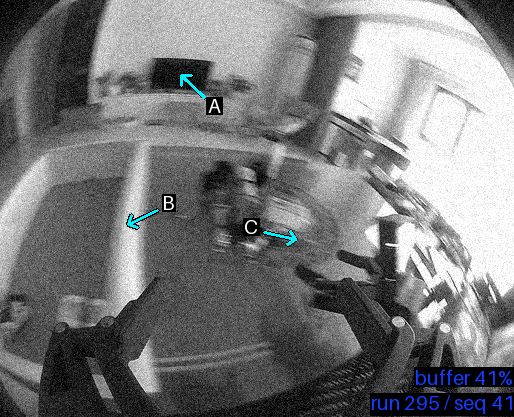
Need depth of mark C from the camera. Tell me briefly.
Depth: 0.4 m.
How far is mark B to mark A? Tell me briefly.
2.9 m or so.
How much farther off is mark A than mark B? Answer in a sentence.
My estimate is 1.8 m.
